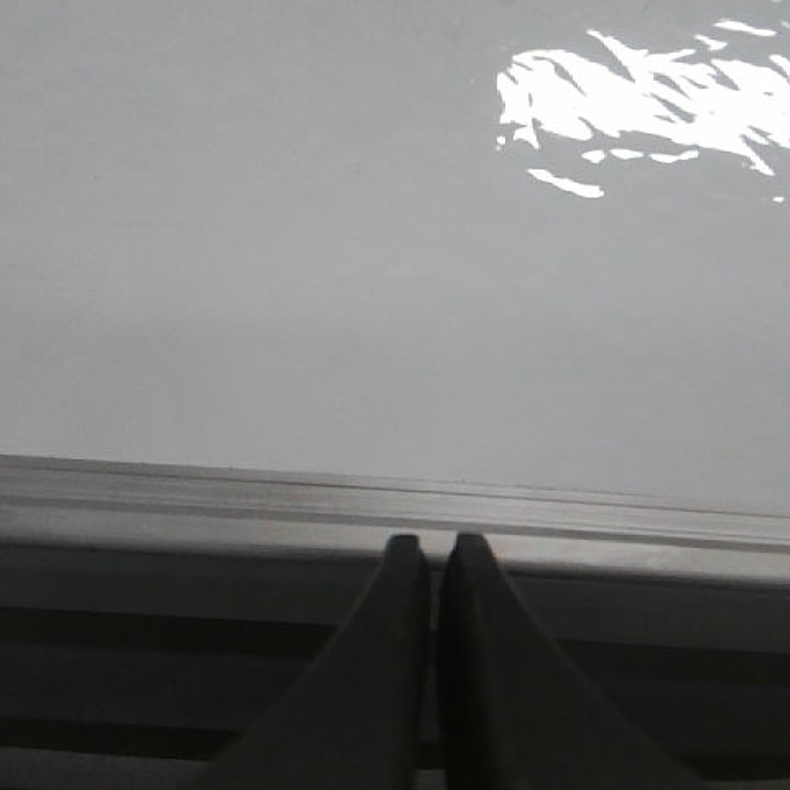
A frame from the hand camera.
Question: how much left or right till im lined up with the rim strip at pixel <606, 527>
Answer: The lateral shift required before the jaws line up with the rim strip at pixel <606, 527> is 3.9 cm to the right.

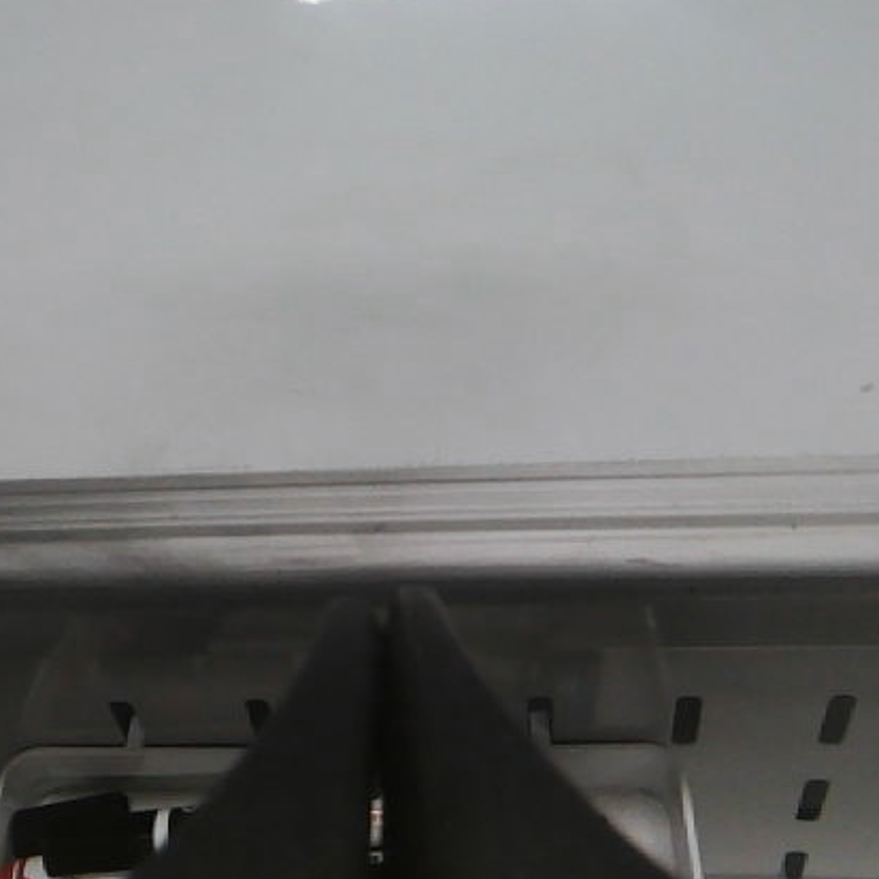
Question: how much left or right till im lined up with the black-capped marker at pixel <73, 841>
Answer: The lateral shift required before the jaws line up with the black-capped marker at pixel <73, 841> is 8.9 cm to the left.

